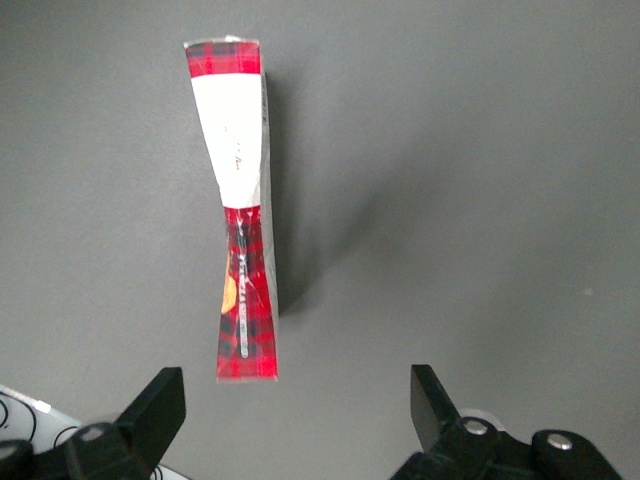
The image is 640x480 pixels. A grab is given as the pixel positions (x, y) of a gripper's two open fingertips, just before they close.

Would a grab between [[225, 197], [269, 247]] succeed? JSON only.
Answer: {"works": false, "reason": "too_narrow"}

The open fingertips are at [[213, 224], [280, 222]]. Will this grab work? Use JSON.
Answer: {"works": true}

